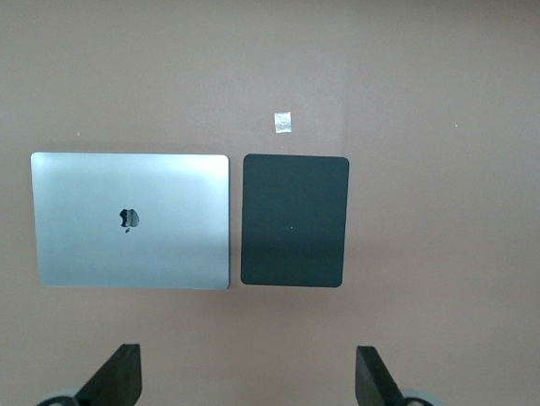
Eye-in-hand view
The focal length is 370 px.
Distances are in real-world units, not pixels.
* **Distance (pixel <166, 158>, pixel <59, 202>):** 183 millimeters
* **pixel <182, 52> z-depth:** 551 millimeters
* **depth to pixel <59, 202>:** 568 millimeters
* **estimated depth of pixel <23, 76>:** 557 millimeters
